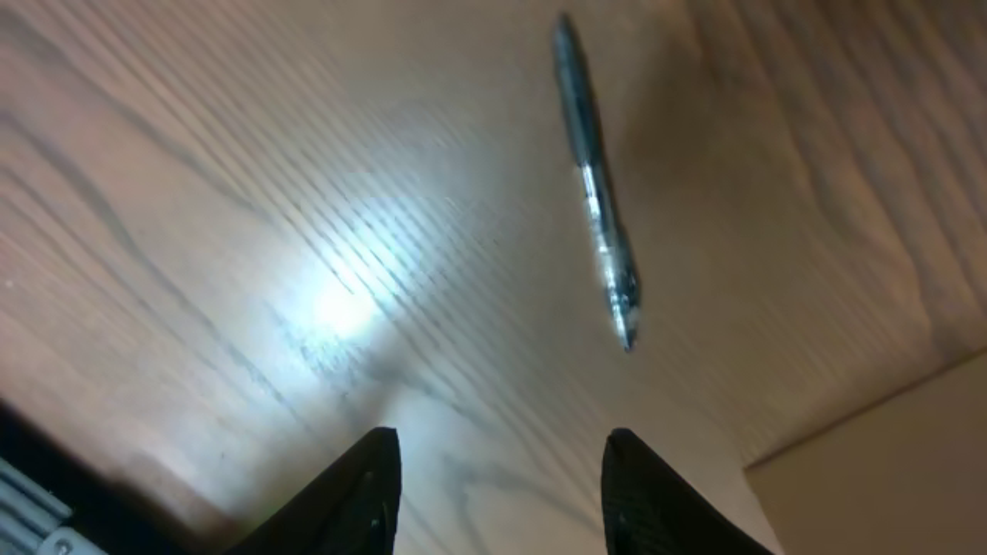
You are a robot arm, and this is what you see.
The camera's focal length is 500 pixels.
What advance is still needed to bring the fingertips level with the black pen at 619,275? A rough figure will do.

About 0.13 m.

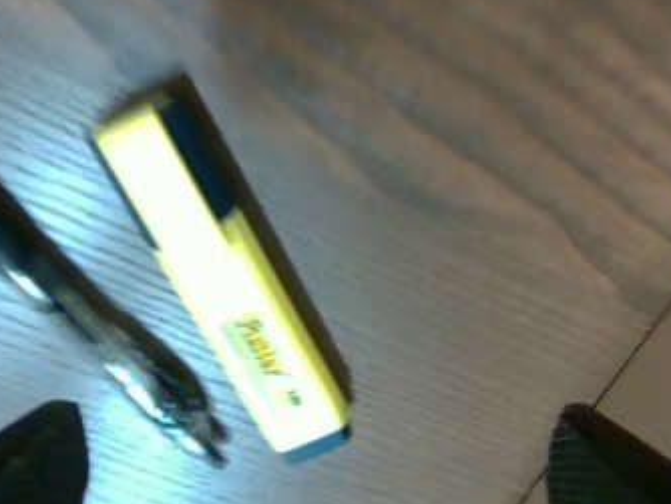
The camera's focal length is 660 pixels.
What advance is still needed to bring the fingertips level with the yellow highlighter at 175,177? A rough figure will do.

About 0.07 m.

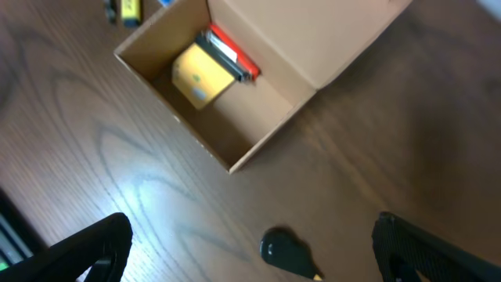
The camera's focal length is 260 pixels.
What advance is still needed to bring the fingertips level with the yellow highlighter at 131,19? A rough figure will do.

About 0.35 m.

